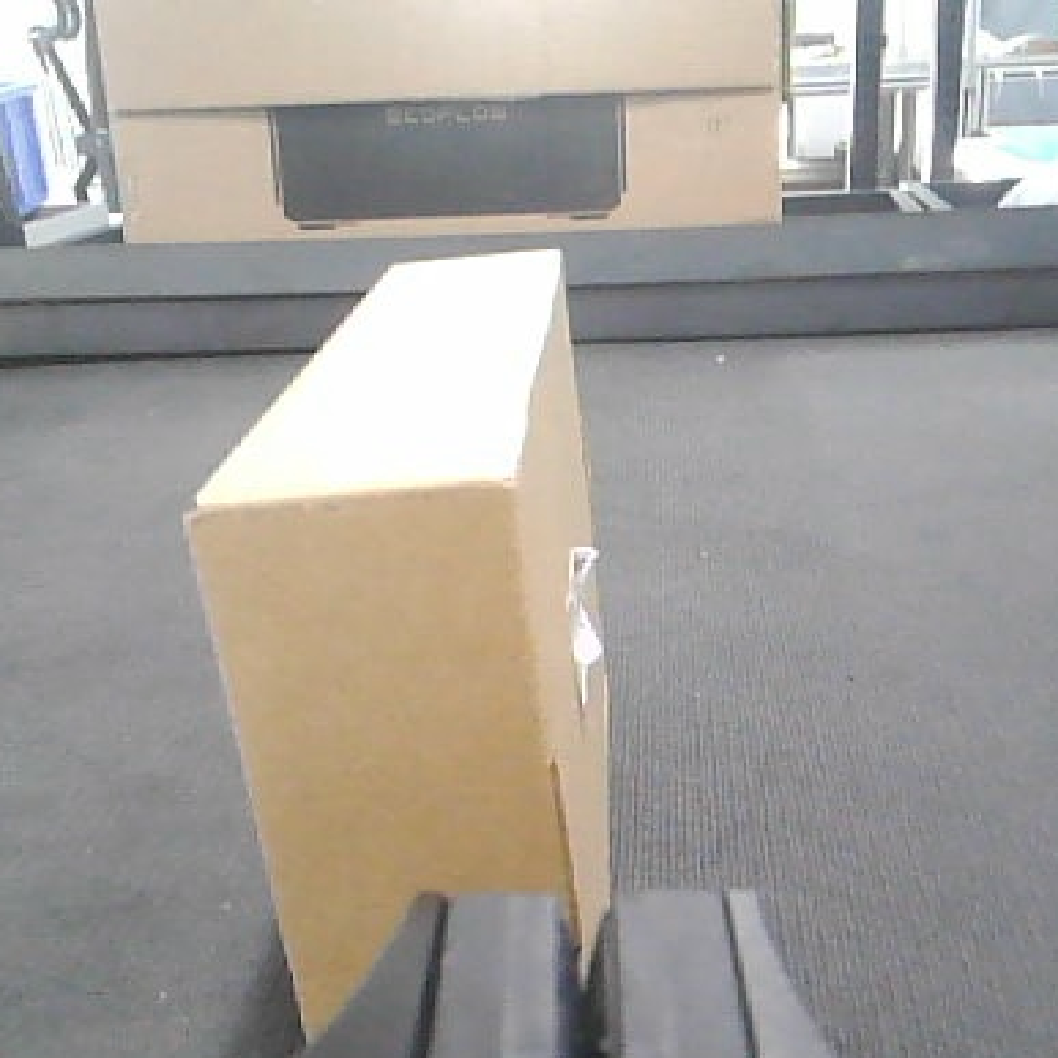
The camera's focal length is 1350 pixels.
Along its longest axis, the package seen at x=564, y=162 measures 476 mm.
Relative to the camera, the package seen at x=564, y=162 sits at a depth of 961 mm.
